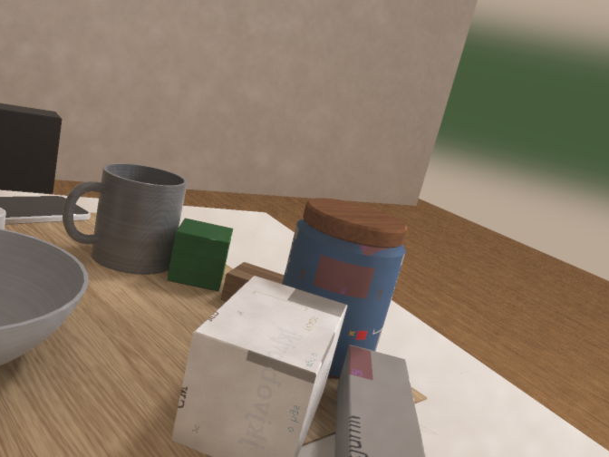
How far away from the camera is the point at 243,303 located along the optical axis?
1.217ft

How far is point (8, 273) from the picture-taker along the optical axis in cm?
42.8

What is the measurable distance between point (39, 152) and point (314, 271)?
233.7cm

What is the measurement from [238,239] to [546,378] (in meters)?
2.20

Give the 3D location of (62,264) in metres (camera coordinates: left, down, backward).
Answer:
(0.182, 0.027, -0.419)

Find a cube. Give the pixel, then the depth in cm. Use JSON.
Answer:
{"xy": [199, 254], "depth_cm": 55.6}

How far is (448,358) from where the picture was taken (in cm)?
55.4

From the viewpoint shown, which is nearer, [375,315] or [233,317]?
[233,317]

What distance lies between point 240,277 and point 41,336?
0.23m

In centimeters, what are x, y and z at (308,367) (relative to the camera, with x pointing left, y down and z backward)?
(-0.2, 7.5, -31.0)

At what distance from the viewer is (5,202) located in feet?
2.11

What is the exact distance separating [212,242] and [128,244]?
0.08 meters

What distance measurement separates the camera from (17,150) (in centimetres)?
237.8

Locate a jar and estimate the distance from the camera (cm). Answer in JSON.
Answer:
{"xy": [348, 267], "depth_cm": 42.5}

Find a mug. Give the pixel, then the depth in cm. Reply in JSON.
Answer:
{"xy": [131, 218], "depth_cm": 54.1}

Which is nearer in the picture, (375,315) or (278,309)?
(278,309)

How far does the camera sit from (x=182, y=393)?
1.071 feet

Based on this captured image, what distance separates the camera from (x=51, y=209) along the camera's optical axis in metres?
0.66

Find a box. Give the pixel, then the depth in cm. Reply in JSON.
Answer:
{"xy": [257, 372], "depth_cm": 31.3}

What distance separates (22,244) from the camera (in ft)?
1.42
